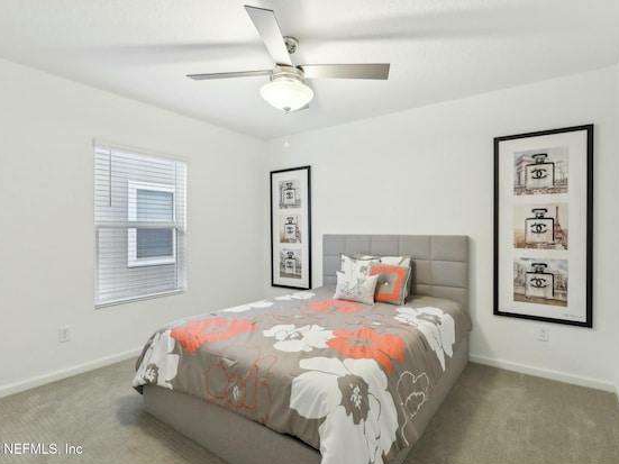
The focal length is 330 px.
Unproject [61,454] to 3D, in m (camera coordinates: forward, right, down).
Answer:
(1.89, -1.38, 1.24)

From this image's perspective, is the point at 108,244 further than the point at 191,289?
No

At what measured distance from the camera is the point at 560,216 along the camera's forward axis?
266 cm

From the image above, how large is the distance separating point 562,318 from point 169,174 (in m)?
3.96

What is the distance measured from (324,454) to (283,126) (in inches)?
139

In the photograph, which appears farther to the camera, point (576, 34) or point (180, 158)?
point (180, 158)

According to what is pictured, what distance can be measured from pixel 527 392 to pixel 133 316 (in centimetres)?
355

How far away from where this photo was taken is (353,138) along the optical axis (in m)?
3.85

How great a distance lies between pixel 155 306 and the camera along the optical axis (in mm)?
3549

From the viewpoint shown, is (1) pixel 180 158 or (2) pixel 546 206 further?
(1) pixel 180 158

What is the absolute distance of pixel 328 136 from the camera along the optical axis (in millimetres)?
4057

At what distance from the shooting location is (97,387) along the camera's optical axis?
2694mm

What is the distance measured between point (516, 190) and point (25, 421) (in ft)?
13.2

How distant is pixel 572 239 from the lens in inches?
103

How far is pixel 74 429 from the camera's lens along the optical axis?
212 cm

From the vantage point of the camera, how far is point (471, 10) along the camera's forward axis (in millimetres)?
1862

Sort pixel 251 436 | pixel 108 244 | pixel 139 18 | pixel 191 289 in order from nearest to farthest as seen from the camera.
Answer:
pixel 251 436, pixel 139 18, pixel 108 244, pixel 191 289

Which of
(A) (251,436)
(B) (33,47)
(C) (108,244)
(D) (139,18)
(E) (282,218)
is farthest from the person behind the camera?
(E) (282,218)

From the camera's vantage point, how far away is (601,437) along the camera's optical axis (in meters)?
1.95

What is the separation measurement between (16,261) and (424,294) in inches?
137

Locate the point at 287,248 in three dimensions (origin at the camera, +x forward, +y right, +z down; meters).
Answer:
(4.50, -0.30, 0.23)

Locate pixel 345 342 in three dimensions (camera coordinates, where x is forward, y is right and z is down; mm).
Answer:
(1952, 213, 646)

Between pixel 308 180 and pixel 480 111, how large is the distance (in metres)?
2.05
